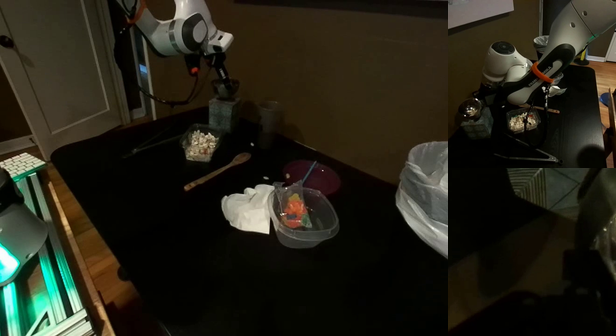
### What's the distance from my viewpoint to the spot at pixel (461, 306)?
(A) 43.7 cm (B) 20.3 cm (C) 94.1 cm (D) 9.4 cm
(A) 43.7 cm

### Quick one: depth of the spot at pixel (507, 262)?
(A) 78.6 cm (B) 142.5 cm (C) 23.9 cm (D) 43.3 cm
(D) 43.3 cm

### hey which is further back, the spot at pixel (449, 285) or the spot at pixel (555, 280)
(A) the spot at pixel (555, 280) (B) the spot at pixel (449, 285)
(B) the spot at pixel (449, 285)

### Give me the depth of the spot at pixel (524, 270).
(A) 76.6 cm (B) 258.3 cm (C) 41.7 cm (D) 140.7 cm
(C) 41.7 cm

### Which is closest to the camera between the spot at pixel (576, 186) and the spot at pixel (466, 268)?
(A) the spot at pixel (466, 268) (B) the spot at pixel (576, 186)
(B) the spot at pixel (576, 186)

